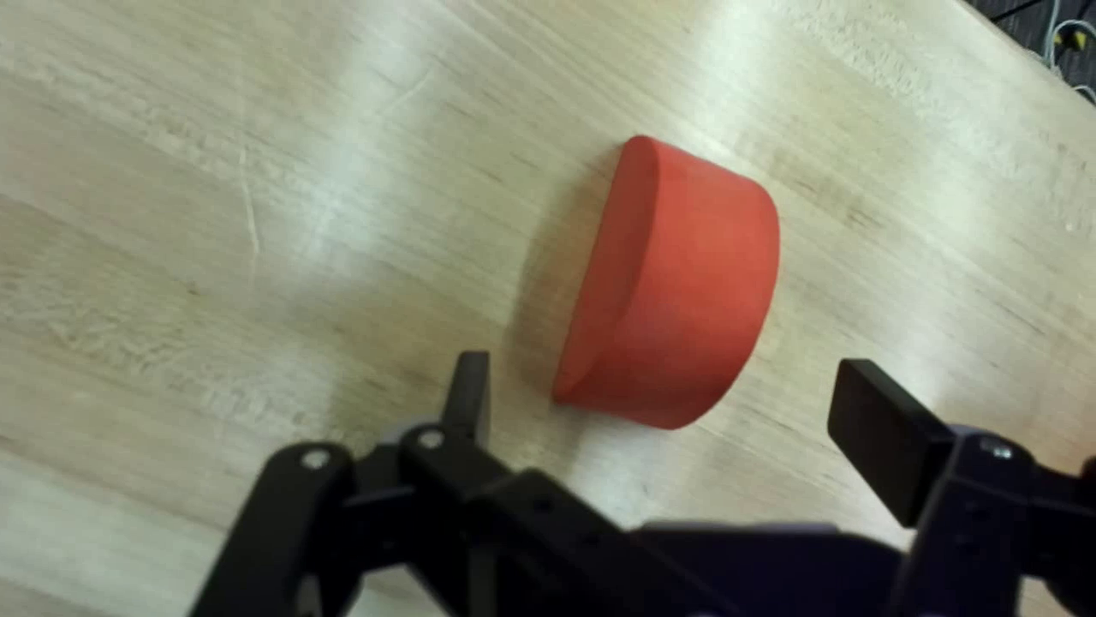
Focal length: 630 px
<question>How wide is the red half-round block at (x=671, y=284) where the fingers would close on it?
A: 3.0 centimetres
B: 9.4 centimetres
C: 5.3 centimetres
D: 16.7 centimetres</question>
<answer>C: 5.3 centimetres</answer>
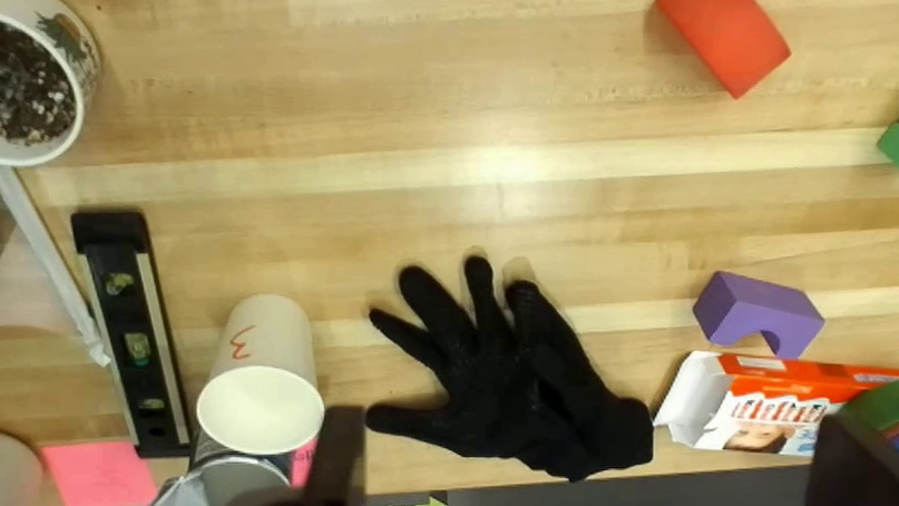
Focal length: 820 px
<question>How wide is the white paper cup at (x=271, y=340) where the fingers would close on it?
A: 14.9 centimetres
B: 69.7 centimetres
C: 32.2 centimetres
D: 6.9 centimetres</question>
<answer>D: 6.9 centimetres</answer>
